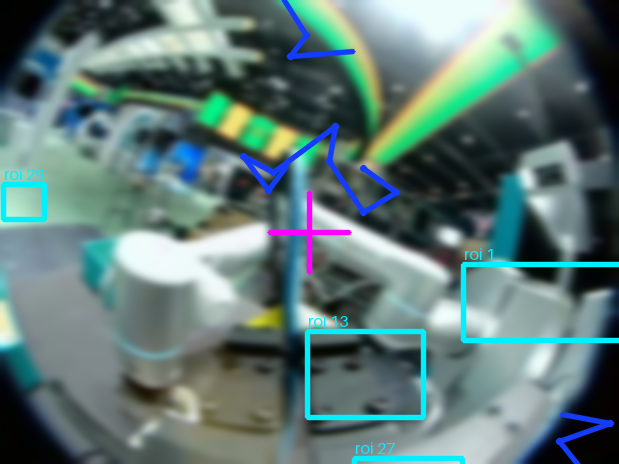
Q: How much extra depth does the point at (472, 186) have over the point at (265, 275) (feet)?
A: by 3.4 ft
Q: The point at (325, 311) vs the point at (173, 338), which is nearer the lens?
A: The point at (173, 338) is nearer.
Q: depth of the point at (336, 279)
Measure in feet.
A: The point at (336, 279) sits about 8.0 ft away.
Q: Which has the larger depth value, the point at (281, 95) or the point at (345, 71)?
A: The point at (281, 95).
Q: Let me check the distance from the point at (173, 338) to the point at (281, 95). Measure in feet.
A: That's roughly 24.0 ft.
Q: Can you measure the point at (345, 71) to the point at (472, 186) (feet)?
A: Somewhere around 17.0 ft.
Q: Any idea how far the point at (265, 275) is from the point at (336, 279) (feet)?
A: About 5.7 ft.
